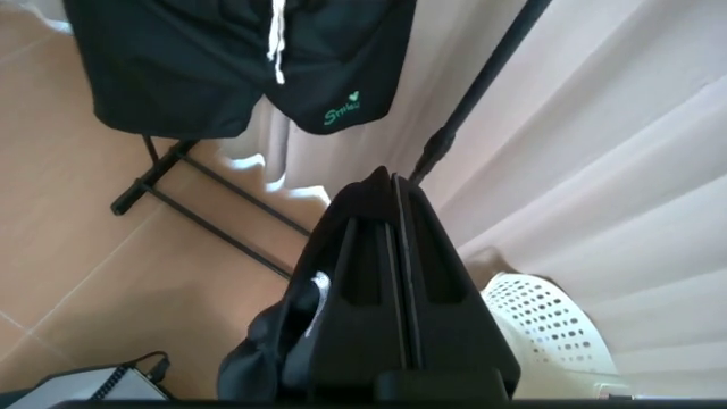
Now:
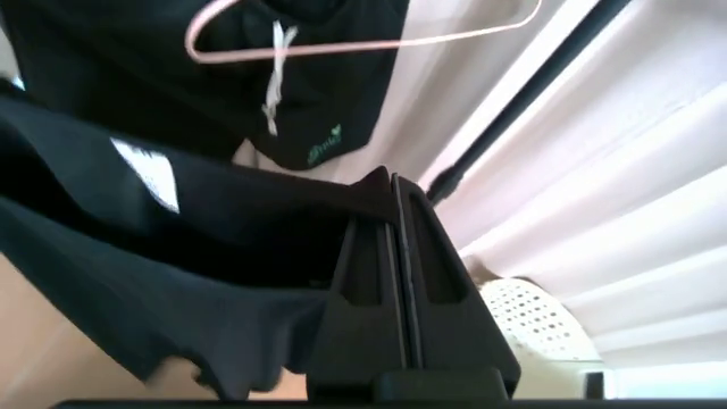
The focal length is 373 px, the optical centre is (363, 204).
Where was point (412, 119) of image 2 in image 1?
[433, 94]
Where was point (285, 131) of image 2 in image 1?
[296, 84]
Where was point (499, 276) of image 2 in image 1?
[518, 272]
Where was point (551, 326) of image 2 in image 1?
[571, 333]
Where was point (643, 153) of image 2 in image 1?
[669, 140]
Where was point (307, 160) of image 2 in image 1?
[323, 124]
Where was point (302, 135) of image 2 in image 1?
[316, 93]
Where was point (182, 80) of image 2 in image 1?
[194, 17]
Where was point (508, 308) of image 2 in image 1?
[527, 309]
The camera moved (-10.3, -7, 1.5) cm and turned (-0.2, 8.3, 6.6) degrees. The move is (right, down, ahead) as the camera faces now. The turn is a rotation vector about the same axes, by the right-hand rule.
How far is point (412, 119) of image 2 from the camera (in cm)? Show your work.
Same point in image 1: (433, 94)
Lens distortion: small
Corrected for the turn = (433, 94) rotated by (0.2, -8.3, -6.6) degrees = (365, 90)
Disparity in x = 365 − 412 = -47 px
Pixels from centre = 365 − 363 = 2 px
Depth = (focal length × move right − pixels from centre × move ahead) ÷ disparity = (373 × (-10.3) − 2 × 1.5) ÷ (-47) = (-3841.9 − 3) ÷ (-47) = -3844.9 ÷ (-47) = 81.8 cm
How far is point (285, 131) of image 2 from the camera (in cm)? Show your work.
Same point in image 1: (296, 84)
Lens distortion: small
Corrected for the turn = (296, 84) rotated by (0.2, -8.3, -6.6) degrees = (224, 90)
Disparity in x = 224 − 285 = -61 px
Pixels from centre = 224 − 363 = -139 px
Depth = (focal length × move right − pixels from centre × move ahead) ÷ disparity = (373 × (-10.3) − (-139) × 1.5) ÷ (-61) = (-3841.9 − (-208.5)) ÷ (-61) = -3633.4 ÷ (-61) = 59.6 cm
